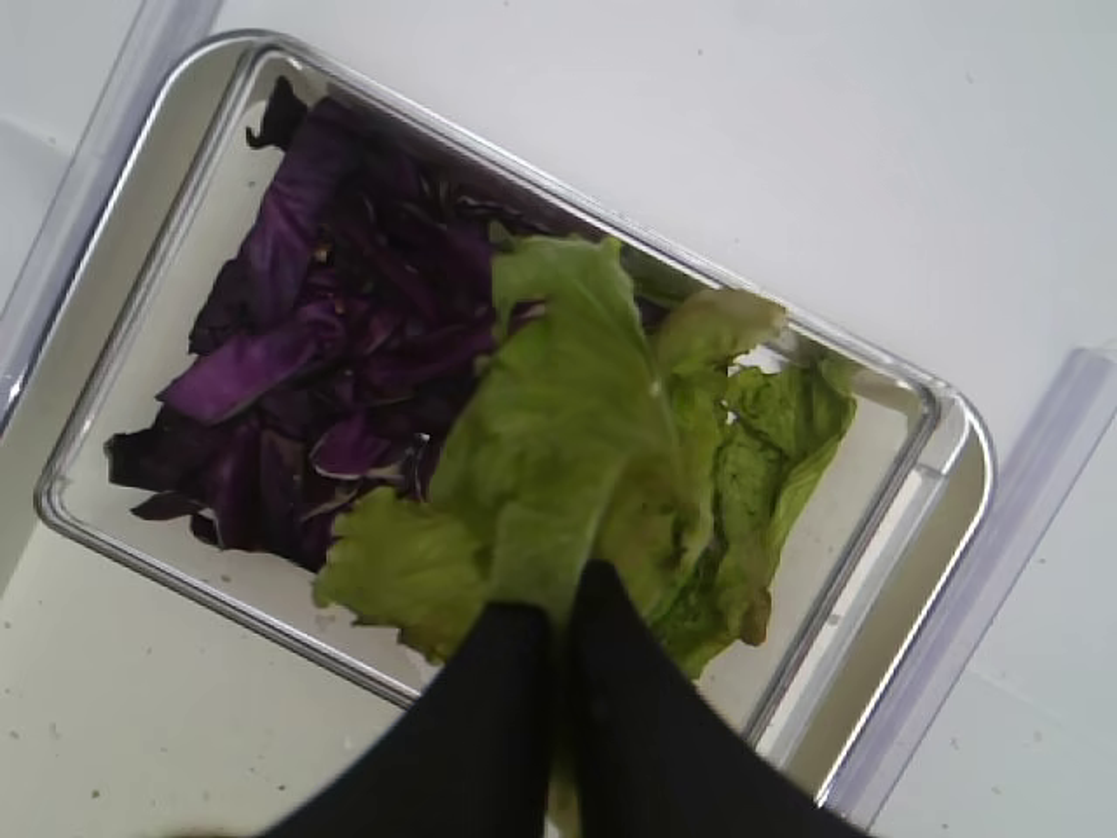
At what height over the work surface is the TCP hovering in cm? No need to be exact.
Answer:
14 centimetres.
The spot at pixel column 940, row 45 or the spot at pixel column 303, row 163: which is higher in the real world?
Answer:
The spot at pixel column 303, row 163.
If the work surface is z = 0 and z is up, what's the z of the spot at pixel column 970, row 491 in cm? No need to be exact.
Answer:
2 centimetres.
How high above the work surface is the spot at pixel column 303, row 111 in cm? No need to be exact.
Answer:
2 centimetres.
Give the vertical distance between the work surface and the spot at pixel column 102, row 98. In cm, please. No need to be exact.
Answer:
0 centimetres.
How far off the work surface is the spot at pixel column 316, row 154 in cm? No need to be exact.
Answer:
2 centimetres.
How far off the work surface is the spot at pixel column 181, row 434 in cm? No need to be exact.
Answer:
2 centimetres.
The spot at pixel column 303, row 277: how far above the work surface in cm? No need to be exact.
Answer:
2 centimetres.
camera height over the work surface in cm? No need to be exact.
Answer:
26 centimetres.
